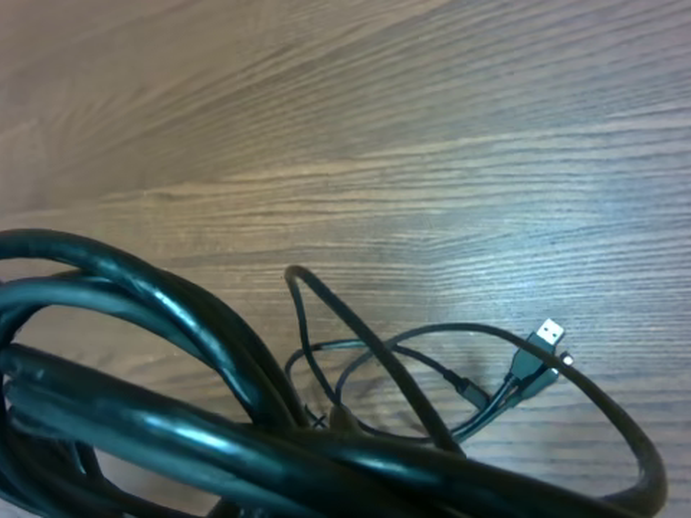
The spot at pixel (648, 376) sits 28 cm from the camera.
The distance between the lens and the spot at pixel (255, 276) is 40 cm.
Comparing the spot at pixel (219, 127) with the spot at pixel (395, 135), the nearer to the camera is the spot at pixel (395, 135).
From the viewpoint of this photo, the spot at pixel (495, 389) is 31 cm away.
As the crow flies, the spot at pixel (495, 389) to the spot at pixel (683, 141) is 19 cm.
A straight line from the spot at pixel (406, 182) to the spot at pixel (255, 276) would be 15 cm long.
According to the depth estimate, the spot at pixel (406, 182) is 36 cm from the camera.
